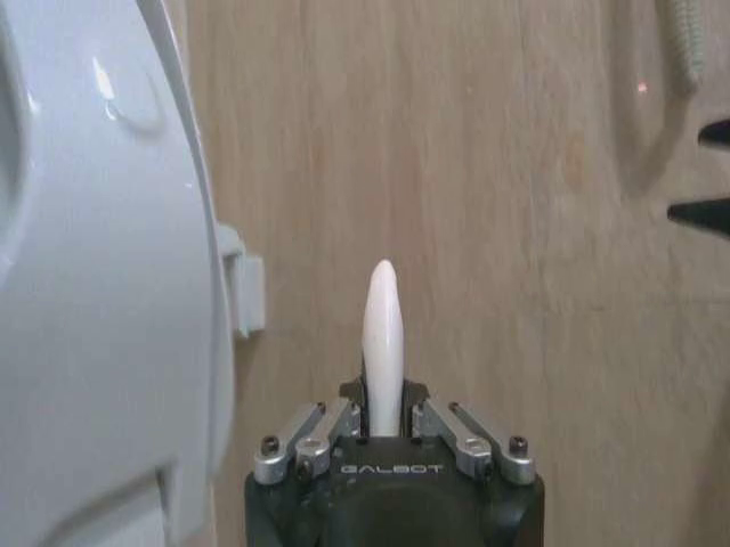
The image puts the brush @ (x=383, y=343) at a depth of 19.1 cm.
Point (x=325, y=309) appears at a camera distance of 51.9 cm.
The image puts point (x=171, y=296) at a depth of 19.9 cm.
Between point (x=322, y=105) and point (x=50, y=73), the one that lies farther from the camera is point (x=322, y=105).
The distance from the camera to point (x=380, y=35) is 48.2 cm.
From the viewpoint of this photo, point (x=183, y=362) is 20.4 cm away.
